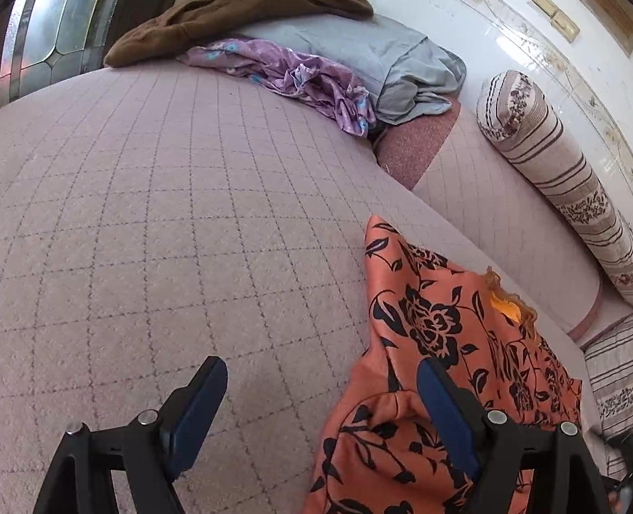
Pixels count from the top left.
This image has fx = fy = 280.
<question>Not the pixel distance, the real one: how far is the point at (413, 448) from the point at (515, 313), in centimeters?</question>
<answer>32.6 cm</answer>
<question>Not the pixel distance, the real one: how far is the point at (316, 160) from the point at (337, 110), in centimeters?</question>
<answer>17.0 cm</answer>
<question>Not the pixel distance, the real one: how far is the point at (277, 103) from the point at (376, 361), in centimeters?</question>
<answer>42.9 cm</answer>
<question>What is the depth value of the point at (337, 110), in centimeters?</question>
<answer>46.0 cm</answer>
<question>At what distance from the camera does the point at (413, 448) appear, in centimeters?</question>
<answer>13.5 cm</answer>
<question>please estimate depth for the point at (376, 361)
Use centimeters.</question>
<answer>16.6 cm</answer>
